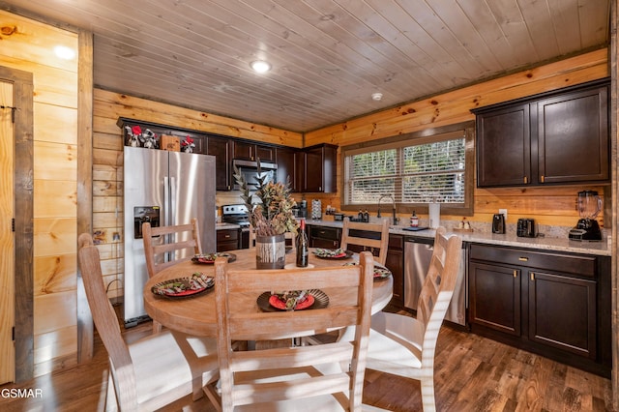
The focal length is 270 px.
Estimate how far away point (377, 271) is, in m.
1.522
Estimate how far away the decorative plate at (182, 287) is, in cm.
129.5
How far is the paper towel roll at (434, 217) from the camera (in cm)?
331.6
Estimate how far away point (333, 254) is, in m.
1.964
